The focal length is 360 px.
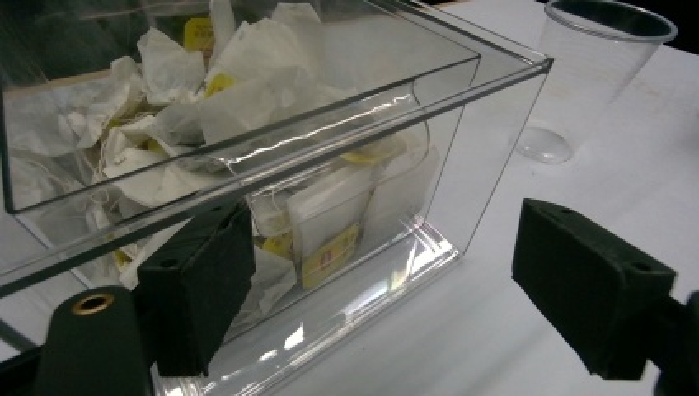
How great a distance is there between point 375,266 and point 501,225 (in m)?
0.086

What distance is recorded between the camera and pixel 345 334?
166 millimetres

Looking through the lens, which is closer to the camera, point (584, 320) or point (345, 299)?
point (584, 320)

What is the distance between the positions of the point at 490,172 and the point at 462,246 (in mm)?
57

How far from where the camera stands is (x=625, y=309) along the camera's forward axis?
64mm

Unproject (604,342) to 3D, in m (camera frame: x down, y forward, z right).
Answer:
(0.027, 0.067, 0.048)

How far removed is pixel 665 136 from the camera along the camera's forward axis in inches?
11.65

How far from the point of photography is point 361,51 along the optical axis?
0.194 m

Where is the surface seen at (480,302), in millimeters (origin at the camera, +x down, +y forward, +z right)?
(53, 181, 66)

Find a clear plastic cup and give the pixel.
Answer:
[597, 56]

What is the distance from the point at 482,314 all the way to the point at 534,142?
143 mm

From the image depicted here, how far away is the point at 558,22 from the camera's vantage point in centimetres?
20.9

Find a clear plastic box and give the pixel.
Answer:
(462, 106)

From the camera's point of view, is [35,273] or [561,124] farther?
[561,124]

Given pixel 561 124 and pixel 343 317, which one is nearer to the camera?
pixel 343 317

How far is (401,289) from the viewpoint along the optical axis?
0.184m

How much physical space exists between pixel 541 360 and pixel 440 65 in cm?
13.9

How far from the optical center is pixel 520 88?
0.393ft

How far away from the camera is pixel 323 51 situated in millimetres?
222
